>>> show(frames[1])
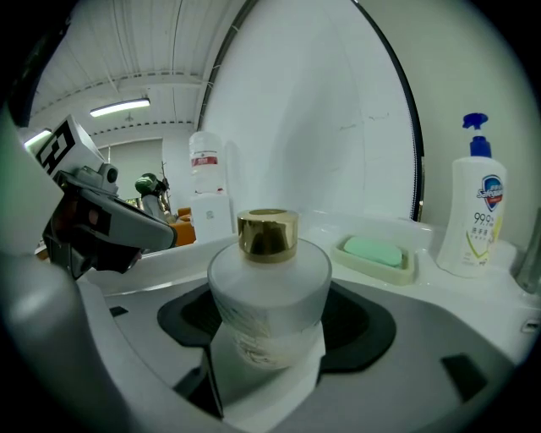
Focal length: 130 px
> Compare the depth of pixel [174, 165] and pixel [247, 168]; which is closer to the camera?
Pixel [247, 168].
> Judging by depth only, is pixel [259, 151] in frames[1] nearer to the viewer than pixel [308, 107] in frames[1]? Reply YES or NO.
NO.
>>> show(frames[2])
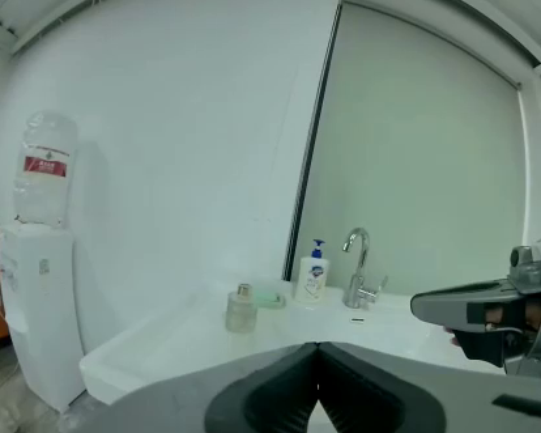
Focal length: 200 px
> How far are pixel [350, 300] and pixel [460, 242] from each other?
Approx. 73.5 cm.
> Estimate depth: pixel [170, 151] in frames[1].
Approx. 269.6 cm.
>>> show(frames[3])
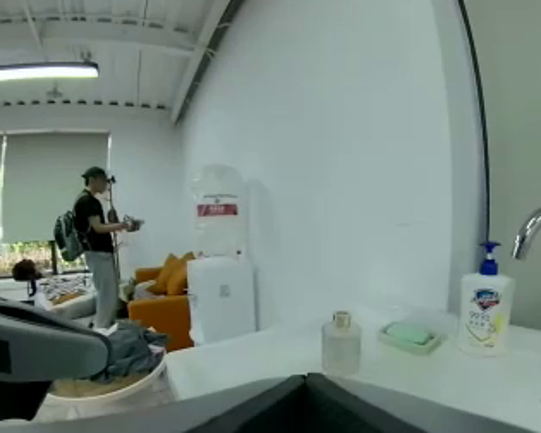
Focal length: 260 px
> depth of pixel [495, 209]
Approx. 49.4 cm.
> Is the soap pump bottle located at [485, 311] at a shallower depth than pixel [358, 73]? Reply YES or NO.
YES.
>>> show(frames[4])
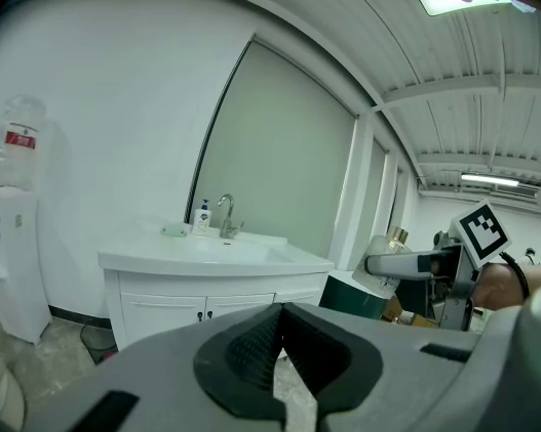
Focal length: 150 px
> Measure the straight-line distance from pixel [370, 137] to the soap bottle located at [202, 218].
Approx. 227.2 cm.
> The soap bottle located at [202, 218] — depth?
Approx. 83.4 cm.
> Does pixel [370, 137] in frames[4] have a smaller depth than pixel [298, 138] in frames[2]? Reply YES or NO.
NO.
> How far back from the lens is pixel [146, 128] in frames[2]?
Approx. 78.6 cm.
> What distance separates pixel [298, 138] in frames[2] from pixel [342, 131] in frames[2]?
Approx. 29.8 cm.
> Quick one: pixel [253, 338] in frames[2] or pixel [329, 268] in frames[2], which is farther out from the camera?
Pixel [329, 268] in frames[2].
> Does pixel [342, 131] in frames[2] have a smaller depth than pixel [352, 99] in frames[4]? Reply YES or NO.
YES.
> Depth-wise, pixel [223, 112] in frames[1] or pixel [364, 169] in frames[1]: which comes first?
Pixel [364, 169] in frames[1].
